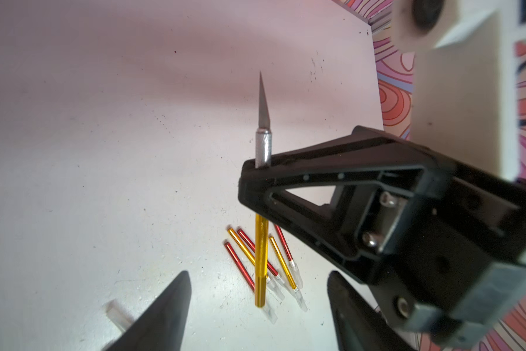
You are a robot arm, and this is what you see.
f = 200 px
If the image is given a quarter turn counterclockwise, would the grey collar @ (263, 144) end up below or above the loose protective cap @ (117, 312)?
above
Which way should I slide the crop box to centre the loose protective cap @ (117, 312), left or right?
left
